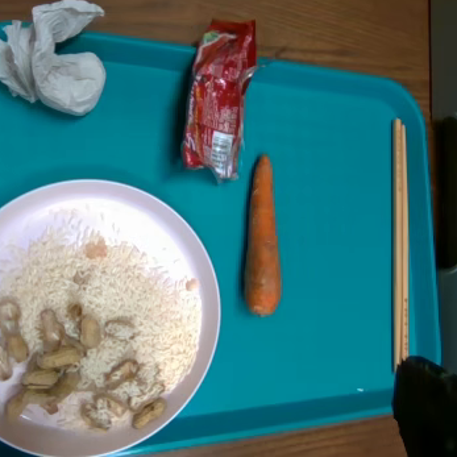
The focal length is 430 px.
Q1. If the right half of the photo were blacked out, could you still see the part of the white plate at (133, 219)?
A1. Yes.

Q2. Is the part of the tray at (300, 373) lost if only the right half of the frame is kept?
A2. No.

